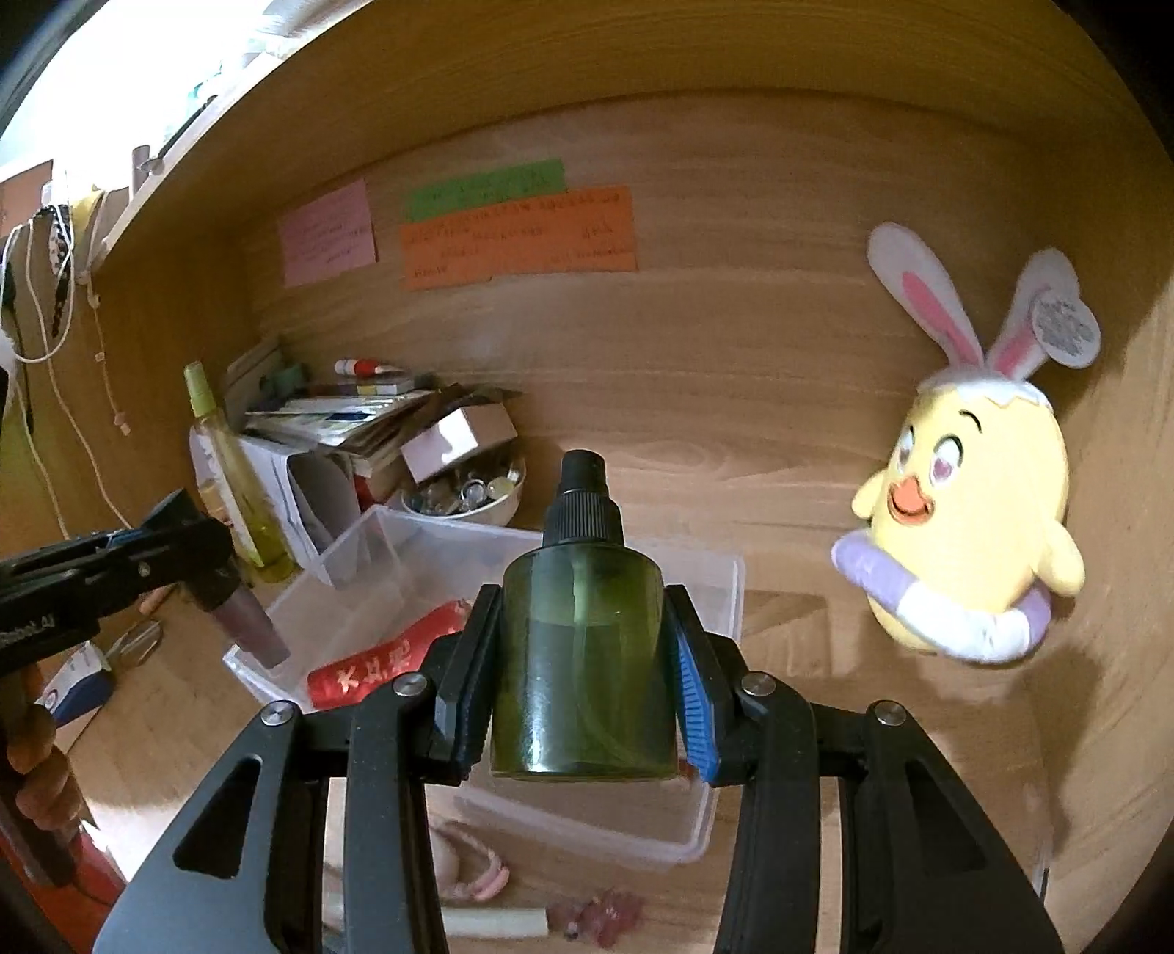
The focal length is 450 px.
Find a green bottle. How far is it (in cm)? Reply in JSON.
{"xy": [585, 697], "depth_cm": 8.0}
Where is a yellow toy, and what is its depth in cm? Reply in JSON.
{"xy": [963, 544], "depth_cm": 17.2}
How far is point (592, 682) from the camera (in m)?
0.082
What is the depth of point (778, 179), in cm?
23.1
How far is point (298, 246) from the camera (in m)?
0.369
